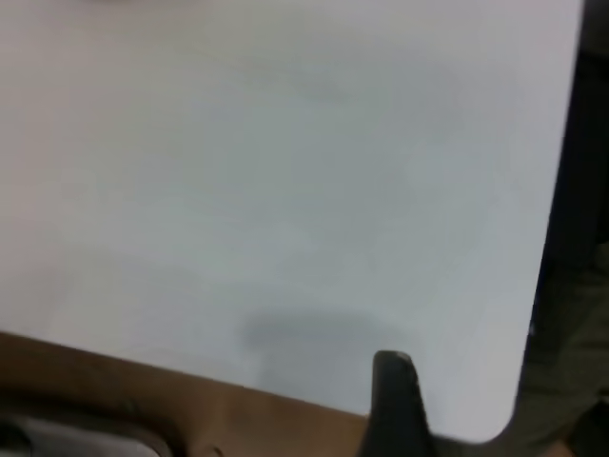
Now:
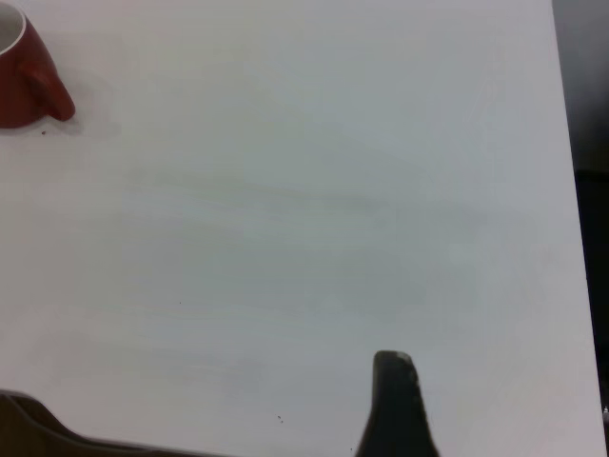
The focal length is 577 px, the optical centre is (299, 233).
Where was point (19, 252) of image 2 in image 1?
out of view
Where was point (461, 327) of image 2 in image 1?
[402, 256]
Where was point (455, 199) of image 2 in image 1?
[431, 106]
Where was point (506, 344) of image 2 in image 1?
[444, 278]
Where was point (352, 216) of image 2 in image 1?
[311, 111]
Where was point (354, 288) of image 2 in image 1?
[299, 198]
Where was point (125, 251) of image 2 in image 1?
[38, 119]
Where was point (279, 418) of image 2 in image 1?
[198, 329]
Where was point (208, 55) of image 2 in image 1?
out of view
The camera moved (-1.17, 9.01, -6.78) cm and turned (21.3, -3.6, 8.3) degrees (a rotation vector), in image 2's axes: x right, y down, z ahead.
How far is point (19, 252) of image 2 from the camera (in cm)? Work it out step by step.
Same point in image 1: out of view, so can't triangulate
Estimated depth ≈ 50.5 cm
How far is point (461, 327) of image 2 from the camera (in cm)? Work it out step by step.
Same point in image 1: (402, 256)
Lens distortion: small
With the camera's turn undone = (402, 256) rotated by (-21.3, 3.6, -8.3) degrees = (470, 466)
Shift in y = 466 − 327 = 139 px
Pixels from centre = 466 − 233 = 233 px
Depth = (focal length × move down − pixels from centre × move ahead) ÷ shift = (577 × 9.01 − 233 × (-6.78)) ÷ 139 = (5198.77 − (-1579.74)) ÷ 139 = 6778.51 ÷ 139 = 48.8 cm
